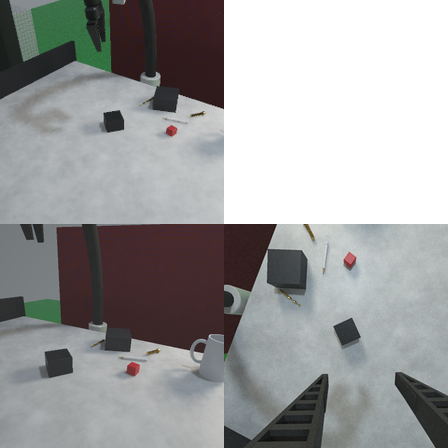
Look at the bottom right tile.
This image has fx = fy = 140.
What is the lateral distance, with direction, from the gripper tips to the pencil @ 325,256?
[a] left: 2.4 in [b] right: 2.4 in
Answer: a
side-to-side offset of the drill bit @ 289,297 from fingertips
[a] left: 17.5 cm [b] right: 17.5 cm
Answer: a
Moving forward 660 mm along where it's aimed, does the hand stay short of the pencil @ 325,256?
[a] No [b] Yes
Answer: a
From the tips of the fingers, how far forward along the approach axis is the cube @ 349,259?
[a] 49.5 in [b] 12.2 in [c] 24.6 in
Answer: b
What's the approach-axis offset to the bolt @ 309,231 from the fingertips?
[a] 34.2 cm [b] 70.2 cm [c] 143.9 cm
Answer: a
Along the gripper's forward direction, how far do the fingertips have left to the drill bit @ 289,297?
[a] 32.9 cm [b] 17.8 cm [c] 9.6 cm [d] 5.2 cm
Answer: a
